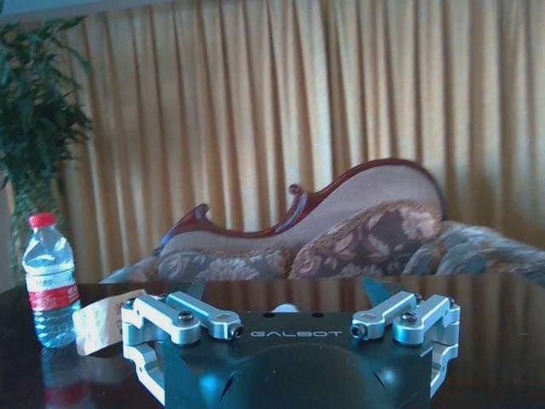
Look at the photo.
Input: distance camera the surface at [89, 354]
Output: The surface at [89, 354] sits about 1.6 feet away.
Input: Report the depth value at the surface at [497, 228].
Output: I'd estimate 7.5 feet.
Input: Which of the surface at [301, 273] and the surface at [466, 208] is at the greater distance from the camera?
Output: The surface at [466, 208], by depth.
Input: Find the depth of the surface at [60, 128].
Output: That's 6.6 feet.
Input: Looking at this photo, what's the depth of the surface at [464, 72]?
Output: Its depth is about 7.4 feet.
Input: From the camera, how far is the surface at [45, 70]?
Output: Close to 6.6 feet.
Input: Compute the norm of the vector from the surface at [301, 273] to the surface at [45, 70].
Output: Close to 6.4 feet.
